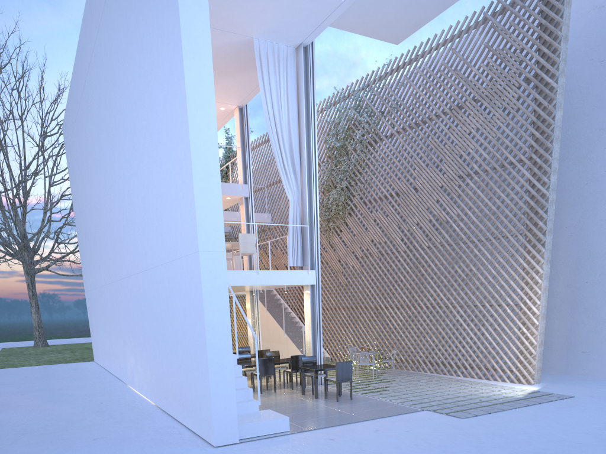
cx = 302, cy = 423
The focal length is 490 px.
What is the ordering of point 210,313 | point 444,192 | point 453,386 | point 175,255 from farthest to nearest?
point 444,192 > point 453,386 > point 175,255 > point 210,313

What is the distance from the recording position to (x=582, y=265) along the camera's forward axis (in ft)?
19.5

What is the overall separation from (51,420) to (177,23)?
3.44 meters

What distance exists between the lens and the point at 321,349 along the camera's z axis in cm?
607

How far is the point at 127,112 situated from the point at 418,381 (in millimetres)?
4205

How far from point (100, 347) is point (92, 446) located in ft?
18.4

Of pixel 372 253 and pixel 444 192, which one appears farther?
pixel 372 253

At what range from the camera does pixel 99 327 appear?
8595 mm

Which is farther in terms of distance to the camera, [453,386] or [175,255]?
[453,386]

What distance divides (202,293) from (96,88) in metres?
4.06

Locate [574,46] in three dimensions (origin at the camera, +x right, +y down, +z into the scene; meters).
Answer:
(3.15, -4.36, 5.64)

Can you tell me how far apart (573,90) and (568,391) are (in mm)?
3620

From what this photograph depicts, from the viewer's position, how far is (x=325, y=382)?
18.2ft

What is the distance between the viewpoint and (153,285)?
4.56 metres

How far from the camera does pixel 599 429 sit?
12.3 ft

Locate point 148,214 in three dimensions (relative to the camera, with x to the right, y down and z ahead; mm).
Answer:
(-1383, -1858, 4352)

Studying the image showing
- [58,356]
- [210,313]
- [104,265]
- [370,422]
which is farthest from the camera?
[58,356]

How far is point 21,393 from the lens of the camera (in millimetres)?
6414

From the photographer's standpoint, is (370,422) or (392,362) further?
(392,362)

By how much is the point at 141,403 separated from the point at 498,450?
3.81 metres

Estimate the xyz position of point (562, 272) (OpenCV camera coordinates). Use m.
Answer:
(3.28, -1.90, 6.16)

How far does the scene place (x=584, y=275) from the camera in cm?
593

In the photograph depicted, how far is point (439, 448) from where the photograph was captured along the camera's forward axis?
134 inches
